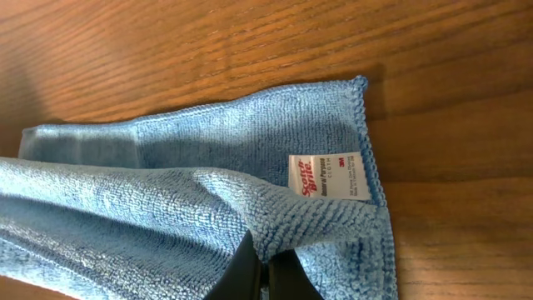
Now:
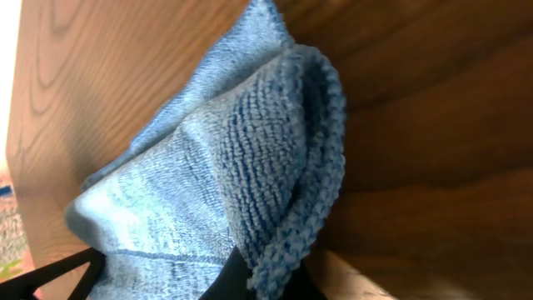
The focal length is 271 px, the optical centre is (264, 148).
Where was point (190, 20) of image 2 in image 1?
[193, 35]
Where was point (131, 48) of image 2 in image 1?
[125, 32]
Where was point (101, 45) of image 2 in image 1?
[89, 15]
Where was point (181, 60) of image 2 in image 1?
[174, 60]
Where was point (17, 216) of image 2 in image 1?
out of view
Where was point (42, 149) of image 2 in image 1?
out of view
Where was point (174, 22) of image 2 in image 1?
[178, 31]
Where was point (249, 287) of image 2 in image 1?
on the gripper
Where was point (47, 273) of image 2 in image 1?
out of view
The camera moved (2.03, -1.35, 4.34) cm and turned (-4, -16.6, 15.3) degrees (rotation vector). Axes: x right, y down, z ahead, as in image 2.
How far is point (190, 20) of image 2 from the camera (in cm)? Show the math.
Same point in image 1: (193, 35)
Lens distortion: small
With the camera's turn undone = (193, 35) rotated by (4, 16.6, -15.3) degrees = (242, 31)
Disparity in x = 242 − 190 = 52 px
Pixels from centre = 242 − 264 = -22 px
Depth = (focal length × move right − pixels from centre × move ahead) ÷ disparity = (271 × 2.03 − (-22) × 4.34) ÷ 52 = (550.13 − (-95.48)) ÷ 52 = 645.61 ÷ 52 = 12.4 cm
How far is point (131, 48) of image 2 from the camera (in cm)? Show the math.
Same point in image 1: (125, 32)
Lens distortion: small
With the camera's turn undone = (125, 32) rotated by (4, 16.6, -15.3) degrees = (186, 51)
Disparity in x = 186 − 131 = 55 px
Pixels from centre = 186 − 264 = -78 px
Depth = (focal length × move right − pixels from centre × move ahead) ÷ disparity = (271 × 2.03 − (-78) × 4.34) ÷ 55 = (550.13 − (-338.52)) ÷ 55 = 888.65 ÷ 55 = 16.2 cm
